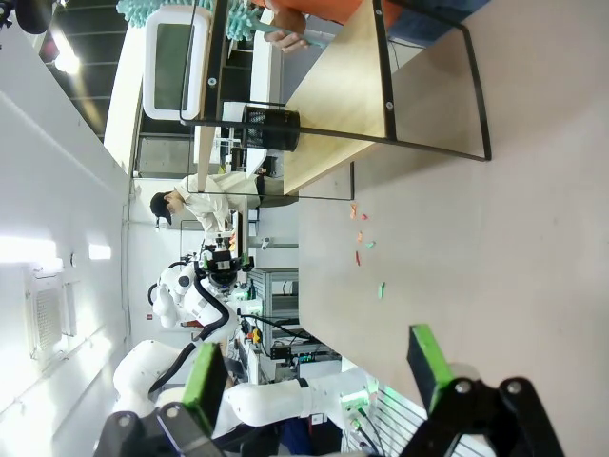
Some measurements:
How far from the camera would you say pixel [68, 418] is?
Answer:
2.40 metres
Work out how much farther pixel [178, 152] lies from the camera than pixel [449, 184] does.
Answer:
5.58 metres
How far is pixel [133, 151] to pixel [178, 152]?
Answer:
0.86 metres
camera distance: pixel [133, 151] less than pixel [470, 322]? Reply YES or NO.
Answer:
NO
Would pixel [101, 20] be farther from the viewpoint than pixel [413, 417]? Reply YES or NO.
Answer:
YES
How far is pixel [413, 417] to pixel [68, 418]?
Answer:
3.31 metres
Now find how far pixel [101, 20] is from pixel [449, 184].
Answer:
7.66 metres
